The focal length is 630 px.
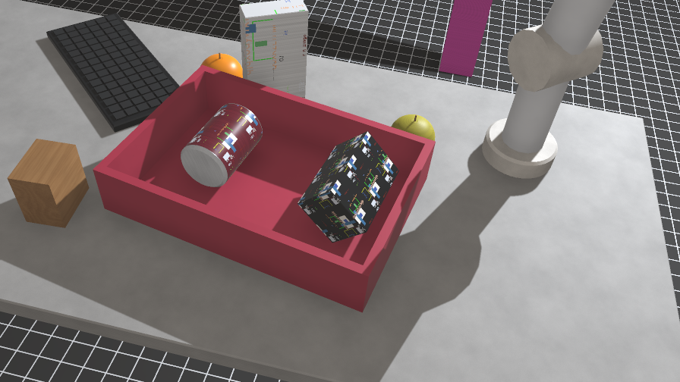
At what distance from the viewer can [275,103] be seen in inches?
37.32

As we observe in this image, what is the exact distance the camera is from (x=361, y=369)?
71.9cm

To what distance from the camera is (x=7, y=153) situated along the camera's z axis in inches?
36.10

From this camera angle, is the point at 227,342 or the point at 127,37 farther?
the point at 127,37

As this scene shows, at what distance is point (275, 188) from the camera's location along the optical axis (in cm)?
90.2

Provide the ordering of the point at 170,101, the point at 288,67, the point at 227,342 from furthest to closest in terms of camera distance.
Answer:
the point at 288,67, the point at 170,101, the point at 227,342

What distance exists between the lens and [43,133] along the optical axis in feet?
3.119

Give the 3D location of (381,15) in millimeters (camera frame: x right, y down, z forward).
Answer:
(184, -782, 2801)

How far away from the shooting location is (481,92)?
110.2 centimetres

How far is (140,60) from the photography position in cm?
107.2

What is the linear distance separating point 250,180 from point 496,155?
14.56 inches

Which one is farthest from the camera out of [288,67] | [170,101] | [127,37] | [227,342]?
[127,37]

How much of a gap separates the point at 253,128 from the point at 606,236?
523mm

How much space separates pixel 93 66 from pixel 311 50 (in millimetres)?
1599

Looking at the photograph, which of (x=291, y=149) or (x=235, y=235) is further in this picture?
(x=291, y=149)

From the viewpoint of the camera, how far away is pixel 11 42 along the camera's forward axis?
110.6cm

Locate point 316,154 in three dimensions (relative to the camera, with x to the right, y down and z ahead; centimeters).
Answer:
(-3.6, -5.6, 95.8)

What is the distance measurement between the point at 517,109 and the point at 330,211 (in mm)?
324

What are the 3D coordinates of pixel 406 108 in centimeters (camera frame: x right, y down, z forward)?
(11.1, -13.8, 105.5)

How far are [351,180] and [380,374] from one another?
24.2cm

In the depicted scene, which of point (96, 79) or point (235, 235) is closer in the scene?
point (235, 235)

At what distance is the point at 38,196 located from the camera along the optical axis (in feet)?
2.593

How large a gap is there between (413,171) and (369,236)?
4.13 inches
